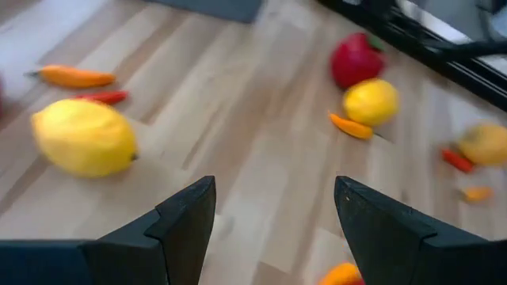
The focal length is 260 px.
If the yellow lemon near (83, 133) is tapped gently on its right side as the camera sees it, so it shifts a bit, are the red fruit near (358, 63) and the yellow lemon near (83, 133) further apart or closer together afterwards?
further apart
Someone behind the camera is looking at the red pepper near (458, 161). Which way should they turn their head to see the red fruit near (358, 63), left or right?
left
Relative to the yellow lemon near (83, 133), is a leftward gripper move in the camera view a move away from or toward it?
toward
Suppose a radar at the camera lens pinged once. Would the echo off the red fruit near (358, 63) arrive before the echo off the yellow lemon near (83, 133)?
no
